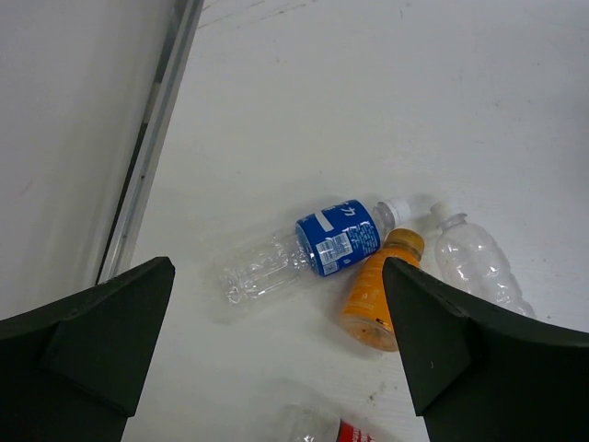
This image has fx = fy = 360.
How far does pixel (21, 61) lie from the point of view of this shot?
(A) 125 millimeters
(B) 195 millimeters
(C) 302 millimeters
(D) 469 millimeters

C

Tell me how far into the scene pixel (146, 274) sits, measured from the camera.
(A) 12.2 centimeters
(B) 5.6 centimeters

A

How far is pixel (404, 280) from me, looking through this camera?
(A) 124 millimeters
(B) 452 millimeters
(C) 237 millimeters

A

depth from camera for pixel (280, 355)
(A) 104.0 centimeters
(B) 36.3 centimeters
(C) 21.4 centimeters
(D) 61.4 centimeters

B

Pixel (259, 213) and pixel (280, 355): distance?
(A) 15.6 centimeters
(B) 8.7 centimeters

A

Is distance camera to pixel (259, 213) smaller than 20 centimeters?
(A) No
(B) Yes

A

